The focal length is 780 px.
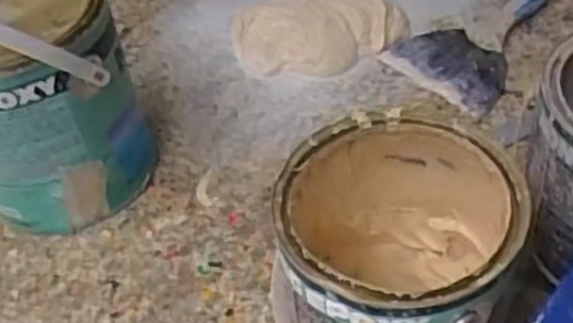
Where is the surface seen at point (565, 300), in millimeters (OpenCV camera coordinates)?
(120, 60, 325)

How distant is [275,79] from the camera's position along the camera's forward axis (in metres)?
0.863

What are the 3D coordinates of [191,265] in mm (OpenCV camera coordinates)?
(-82, 92, 711)

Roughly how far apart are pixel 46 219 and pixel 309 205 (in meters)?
0.268

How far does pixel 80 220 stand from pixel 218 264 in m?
0.138

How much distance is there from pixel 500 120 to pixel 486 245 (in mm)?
276

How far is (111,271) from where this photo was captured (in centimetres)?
71.8

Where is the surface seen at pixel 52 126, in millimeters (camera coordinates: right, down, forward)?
(-186, -29, 663)

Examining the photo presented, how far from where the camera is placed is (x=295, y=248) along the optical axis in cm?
48.2

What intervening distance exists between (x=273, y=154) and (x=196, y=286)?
0.528 feet

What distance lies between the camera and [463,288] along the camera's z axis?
447mm

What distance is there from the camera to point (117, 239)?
746mm

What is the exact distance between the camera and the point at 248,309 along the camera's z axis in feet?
2.228

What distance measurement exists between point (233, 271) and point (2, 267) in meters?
0.207

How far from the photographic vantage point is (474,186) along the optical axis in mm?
567

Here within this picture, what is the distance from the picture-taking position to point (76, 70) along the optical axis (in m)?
0.641

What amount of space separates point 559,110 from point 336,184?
17.6 cm

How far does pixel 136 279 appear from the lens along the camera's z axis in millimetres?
711
